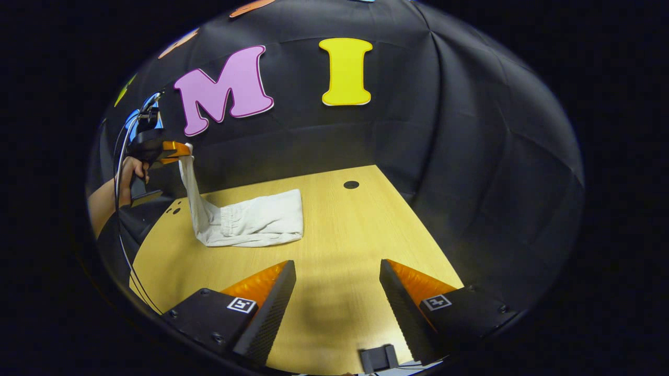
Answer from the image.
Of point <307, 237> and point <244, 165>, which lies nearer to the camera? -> point <307, 237>
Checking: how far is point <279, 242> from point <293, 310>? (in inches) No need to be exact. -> 8 inches
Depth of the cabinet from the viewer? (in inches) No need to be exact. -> cabinet not found
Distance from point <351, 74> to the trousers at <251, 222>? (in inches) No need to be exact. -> 24 inches
